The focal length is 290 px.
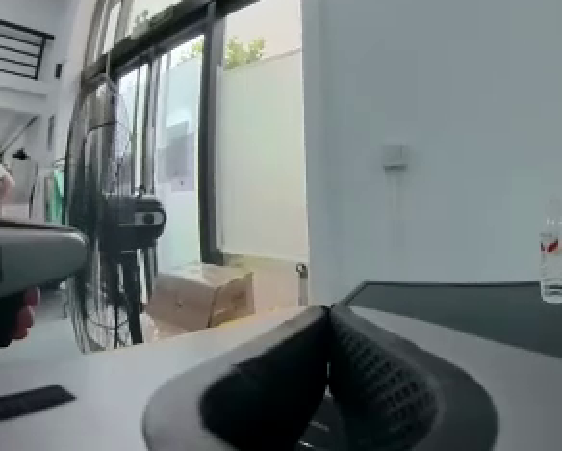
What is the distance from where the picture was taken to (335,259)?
129.5 centimetres

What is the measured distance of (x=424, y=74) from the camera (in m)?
0.97

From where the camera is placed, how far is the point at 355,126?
1180mm

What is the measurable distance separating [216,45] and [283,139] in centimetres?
104.8

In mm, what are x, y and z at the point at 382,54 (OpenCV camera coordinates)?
(427, -726, 1056)

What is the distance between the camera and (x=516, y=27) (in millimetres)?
721

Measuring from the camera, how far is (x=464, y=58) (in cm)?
86.8

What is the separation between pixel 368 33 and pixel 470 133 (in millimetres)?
644

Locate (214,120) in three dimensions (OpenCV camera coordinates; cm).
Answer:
(-52.2, -77.4, 211.0)

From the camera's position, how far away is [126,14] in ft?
9.41

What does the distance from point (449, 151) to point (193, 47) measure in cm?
227.1

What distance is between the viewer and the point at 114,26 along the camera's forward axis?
3.04 meters

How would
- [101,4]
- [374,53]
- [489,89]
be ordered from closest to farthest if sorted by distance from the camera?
[489,89], [374,53], [101,4]

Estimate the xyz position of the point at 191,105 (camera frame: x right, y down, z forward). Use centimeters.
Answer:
(-76.5, -95.8, 225.0)

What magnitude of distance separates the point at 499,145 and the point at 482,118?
124 mm

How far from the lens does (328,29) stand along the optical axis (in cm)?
118.2

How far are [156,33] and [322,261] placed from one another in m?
2.64

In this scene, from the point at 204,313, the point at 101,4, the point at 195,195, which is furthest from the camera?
the point at 101,4

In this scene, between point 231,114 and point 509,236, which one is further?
point 231,114

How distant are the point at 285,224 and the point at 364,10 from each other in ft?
4.22

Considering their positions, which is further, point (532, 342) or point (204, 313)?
point (204, 313)

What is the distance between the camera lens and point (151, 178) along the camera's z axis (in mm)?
2649

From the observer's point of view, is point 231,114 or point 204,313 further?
point 231,114
